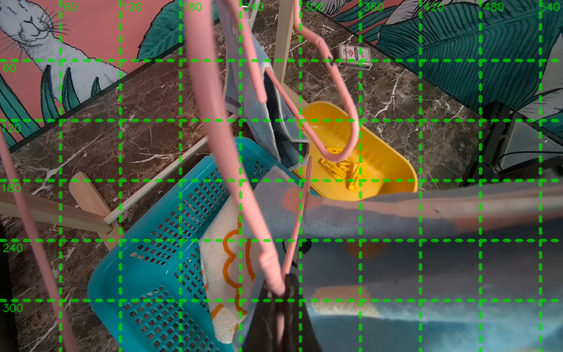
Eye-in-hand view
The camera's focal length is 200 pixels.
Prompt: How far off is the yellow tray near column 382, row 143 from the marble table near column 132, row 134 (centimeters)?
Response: 49.2

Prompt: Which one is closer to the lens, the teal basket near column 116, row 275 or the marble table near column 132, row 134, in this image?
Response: teal basket

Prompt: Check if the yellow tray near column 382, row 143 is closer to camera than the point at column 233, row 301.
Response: Nope.

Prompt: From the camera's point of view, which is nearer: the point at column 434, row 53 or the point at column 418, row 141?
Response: point at column 418, row 141

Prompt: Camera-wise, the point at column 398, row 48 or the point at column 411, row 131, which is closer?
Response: point at column 411, row 131

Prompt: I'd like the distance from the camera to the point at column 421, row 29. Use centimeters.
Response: 54.9

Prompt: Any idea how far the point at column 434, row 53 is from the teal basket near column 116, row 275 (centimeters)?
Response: 82.8

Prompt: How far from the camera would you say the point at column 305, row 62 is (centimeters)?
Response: 52.0

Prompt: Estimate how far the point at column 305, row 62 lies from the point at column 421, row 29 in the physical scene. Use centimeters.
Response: 33.5

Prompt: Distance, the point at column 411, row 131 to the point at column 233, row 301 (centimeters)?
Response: 50.0

